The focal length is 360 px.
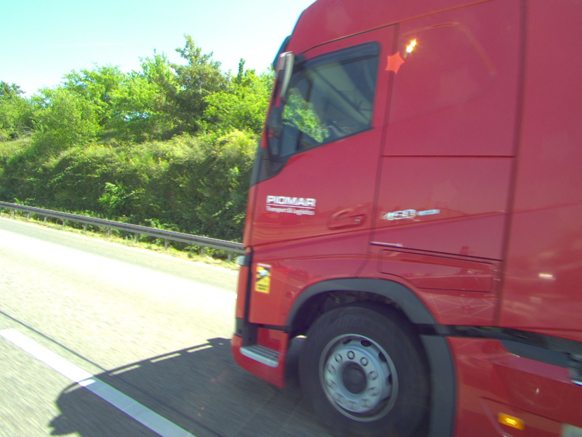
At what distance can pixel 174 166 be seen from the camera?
18904mm

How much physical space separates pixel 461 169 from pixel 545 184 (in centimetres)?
45

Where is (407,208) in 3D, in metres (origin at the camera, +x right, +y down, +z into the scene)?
(0.79, -0.06, 2.41)

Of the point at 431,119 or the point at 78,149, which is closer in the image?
the point at 431,119

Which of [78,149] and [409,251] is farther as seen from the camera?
[78,149]

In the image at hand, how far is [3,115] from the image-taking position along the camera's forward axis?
36.9m

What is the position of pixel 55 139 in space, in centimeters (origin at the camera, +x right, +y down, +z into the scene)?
(-1866, -600, 2910)

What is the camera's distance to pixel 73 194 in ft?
76.9

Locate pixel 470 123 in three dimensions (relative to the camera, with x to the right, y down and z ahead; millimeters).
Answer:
(1080, -545, 2149)

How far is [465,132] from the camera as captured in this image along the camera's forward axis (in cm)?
222

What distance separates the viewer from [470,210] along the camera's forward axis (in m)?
2.19

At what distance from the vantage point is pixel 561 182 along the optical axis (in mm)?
1986

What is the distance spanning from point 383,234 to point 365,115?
30.9 inches

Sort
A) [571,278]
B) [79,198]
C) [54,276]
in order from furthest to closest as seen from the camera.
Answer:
[79,198] > [54,276] > [571,278]

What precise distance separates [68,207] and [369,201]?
25280mm

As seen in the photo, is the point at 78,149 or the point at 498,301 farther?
the point at 78,149

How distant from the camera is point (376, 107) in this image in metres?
2.36

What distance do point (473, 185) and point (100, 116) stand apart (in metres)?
32.8

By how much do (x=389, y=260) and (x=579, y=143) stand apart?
49.0 inches

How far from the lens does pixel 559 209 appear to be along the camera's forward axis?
1965 mm

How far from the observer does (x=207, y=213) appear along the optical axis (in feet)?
55.6

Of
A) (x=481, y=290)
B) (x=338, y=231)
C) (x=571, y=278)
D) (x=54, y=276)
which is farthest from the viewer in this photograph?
(x=54, y=276)

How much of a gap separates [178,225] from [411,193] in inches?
645
